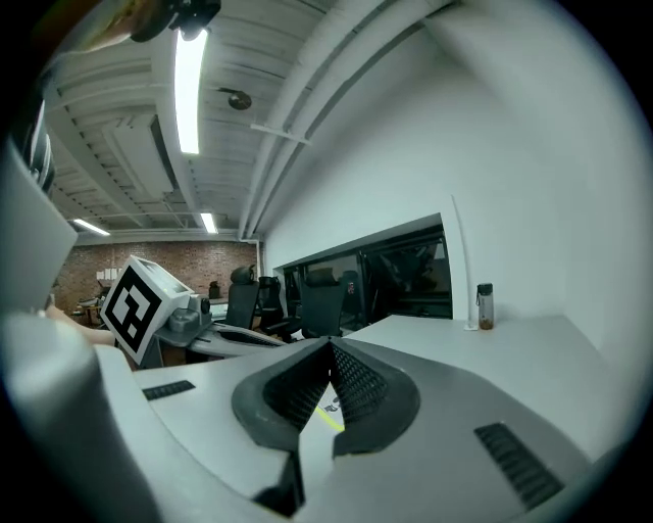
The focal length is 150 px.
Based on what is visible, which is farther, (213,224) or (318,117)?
(213,224)

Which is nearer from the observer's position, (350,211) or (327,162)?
(350,211)

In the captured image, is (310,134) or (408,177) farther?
(310,134)

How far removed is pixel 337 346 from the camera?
94 millimetres

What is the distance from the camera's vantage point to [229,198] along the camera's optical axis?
2.80 metres

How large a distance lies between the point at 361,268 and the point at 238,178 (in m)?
2.57

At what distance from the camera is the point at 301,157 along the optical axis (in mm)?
1868

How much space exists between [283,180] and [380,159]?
1.58 m

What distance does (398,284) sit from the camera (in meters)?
1.44

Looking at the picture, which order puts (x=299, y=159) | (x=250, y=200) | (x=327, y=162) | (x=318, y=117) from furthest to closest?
(x=250, y=200), (x=299, y=159), (x=327, y=162), (x=318, y=117)

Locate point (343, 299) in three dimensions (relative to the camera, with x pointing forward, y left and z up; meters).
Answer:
(1.291, -0.121, -0.335)

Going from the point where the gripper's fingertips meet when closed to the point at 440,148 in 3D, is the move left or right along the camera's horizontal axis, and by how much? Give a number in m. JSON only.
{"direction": "right", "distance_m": 0.685}

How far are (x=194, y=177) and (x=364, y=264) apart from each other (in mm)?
3064

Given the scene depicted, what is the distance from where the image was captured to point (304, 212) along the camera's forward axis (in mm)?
2104

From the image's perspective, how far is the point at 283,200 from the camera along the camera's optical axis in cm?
285.4

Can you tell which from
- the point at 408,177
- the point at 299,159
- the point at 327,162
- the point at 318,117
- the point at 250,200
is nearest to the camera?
the point at 408,177

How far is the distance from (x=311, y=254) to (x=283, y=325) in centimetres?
94.0

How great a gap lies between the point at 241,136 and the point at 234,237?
279.5cm

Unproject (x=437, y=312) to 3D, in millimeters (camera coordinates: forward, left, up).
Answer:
(1133, -927, -442)

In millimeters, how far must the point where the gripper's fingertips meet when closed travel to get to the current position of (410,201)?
1053

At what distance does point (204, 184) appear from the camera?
2.19m

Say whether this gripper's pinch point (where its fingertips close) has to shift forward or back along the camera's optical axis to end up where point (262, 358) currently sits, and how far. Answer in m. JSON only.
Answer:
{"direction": "back", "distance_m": 0.038}

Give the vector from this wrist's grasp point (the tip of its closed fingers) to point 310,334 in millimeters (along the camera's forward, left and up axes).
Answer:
(1297, 172, -662)

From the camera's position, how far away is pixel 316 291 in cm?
147.5

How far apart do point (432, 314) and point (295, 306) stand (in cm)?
193.8

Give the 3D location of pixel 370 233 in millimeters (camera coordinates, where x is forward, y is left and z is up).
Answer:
(1173, -326, 213)

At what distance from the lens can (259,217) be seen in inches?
112.39
